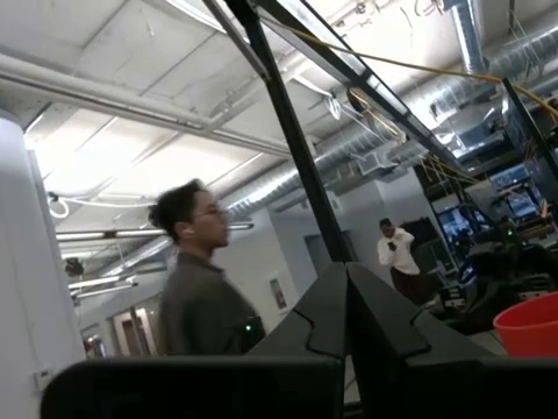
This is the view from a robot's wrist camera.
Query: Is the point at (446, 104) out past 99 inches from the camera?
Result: yes
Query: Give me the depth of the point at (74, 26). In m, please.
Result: About 2.496 metres from the camera.
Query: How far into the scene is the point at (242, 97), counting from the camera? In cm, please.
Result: Maybe 341.1 centimetres.
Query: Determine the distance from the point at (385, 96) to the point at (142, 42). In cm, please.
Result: Somewhere around 182.8 centimetres.
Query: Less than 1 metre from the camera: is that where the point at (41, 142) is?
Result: no
